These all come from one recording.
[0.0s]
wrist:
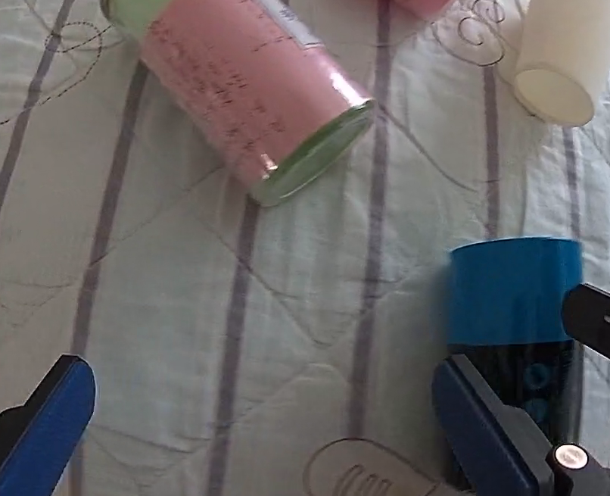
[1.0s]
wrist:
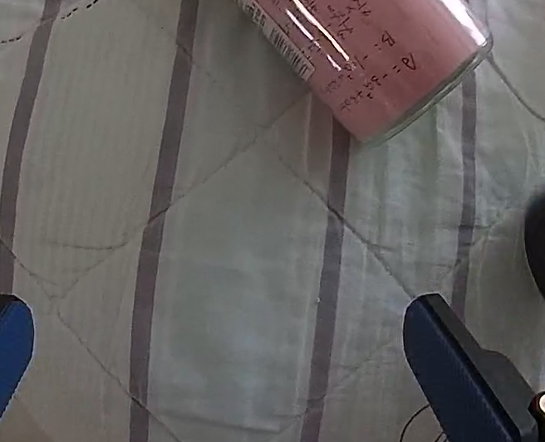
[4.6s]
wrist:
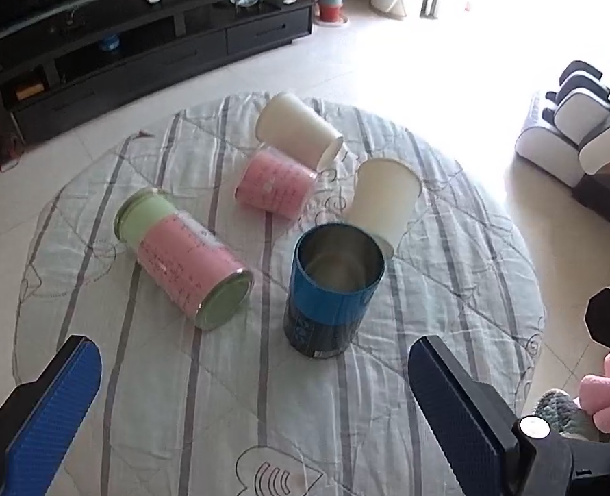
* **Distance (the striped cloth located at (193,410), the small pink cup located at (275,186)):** 23 cm
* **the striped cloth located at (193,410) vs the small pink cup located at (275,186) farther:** the small pink cup
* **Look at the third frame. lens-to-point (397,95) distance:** 190 cm
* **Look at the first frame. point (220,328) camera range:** 21 cm
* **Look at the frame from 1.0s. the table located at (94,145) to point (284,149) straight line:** 8 cm
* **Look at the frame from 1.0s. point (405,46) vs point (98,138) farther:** point (98,138)
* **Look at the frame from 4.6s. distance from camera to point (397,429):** 34 cm
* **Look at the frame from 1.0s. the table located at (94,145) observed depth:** 19 cm
